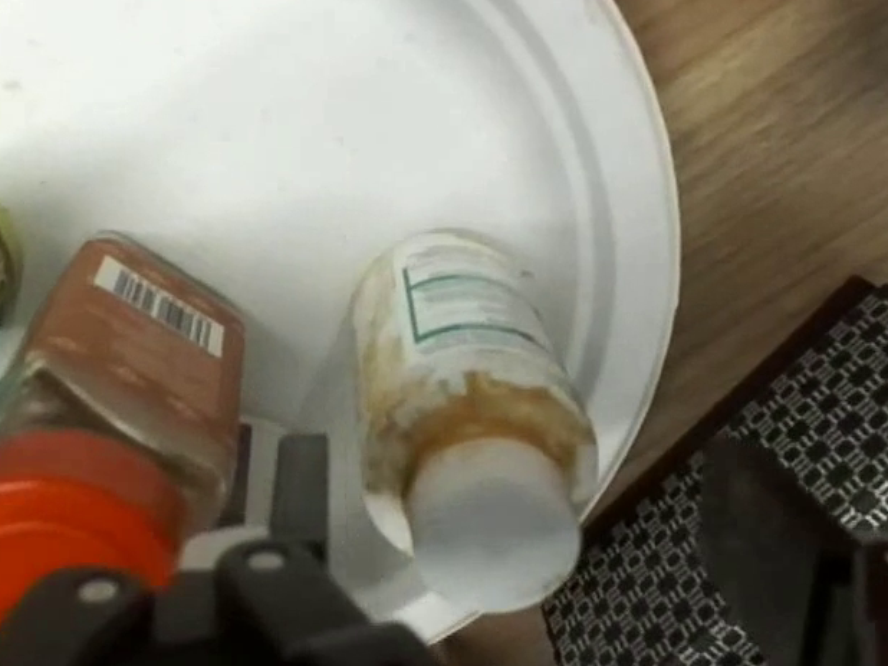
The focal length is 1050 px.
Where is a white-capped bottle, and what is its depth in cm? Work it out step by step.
Position in the image: (479, 442)
Endpoints: (361, 428), (584, 413)
Size in pixels = sqrt((584 - 361)**2 + (428 - 413)**2) = 224 px
Actual size ~ 3.8 cm
Depth = focal length * actual size / size in pixels = 1050 * 3.8 / 224 = 17.8 cm
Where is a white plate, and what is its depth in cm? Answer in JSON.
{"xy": [249, 39], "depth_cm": 22.4}
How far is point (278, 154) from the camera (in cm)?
23.6
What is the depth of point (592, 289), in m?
0.24
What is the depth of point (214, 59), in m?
0.23
